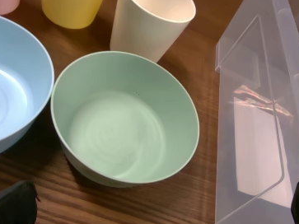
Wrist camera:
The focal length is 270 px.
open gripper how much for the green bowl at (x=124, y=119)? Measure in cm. 11.3 cm.
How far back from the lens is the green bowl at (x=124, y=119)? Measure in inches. 9.8 in.
